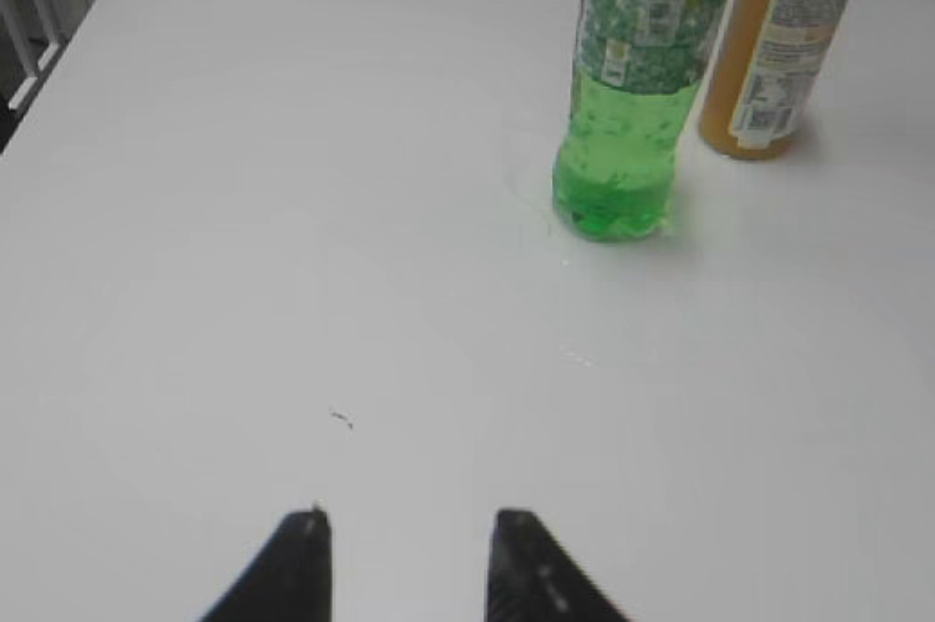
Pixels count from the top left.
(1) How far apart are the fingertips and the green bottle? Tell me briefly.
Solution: The distance from the fingertips to the green bottle is 320 mm.
